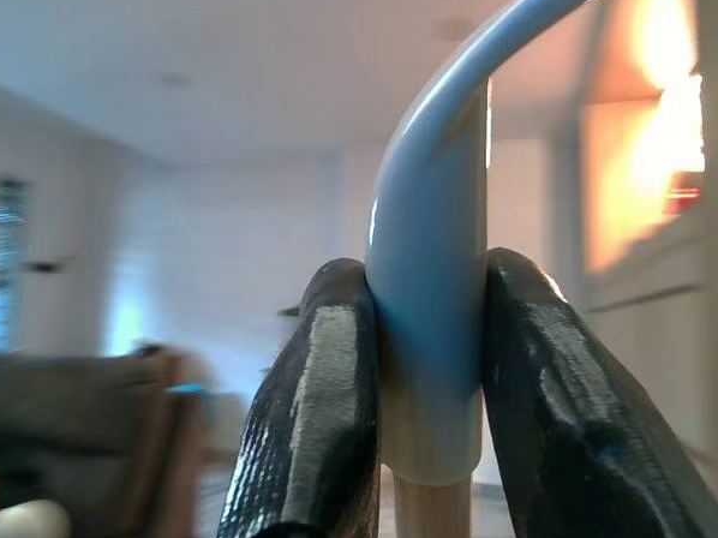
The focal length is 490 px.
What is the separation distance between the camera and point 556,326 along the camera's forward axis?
0.066 m

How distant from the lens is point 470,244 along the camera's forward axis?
3.16 inches

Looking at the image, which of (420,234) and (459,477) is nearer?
(420,234)

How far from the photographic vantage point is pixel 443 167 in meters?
0.080

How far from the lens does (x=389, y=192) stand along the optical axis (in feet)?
0.273

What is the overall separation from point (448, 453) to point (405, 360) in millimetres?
26

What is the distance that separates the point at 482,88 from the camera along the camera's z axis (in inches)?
2.92

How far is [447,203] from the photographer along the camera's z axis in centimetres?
8.0

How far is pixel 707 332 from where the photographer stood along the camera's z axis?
87.6 centimetres

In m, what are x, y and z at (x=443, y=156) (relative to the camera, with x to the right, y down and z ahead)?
(0.014, -0.018, 0.079)

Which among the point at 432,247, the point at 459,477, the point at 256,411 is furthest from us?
the point at 459,477

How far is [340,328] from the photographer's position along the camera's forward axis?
2.67 inches

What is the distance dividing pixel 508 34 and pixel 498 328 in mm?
41

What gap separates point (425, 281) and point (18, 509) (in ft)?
3.455

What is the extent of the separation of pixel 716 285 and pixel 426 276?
101.9 cm

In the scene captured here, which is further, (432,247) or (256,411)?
(432,247)

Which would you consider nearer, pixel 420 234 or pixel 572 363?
pixel 572 363

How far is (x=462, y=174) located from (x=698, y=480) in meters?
0.052

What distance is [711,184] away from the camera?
2.963 ft

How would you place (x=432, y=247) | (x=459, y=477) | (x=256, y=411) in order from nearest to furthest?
(x=256, y=411)
(x=432, y=247)
(x=459, y=477)

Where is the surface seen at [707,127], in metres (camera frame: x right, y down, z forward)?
(0.660, -0.267, 0.922)

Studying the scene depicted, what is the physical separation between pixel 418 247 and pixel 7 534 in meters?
1.040

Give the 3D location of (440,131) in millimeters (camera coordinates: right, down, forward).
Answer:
(13, -22, 76)
